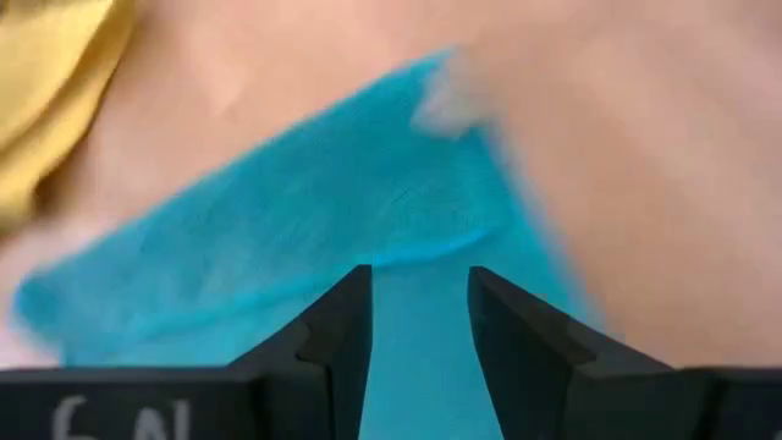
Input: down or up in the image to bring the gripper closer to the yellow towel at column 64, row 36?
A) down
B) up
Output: B)
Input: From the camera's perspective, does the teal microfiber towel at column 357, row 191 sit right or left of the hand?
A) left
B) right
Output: A)
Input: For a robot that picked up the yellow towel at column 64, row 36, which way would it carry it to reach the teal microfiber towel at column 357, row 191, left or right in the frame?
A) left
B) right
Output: B)
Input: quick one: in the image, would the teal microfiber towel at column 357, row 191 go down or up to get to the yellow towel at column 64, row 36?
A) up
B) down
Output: A)
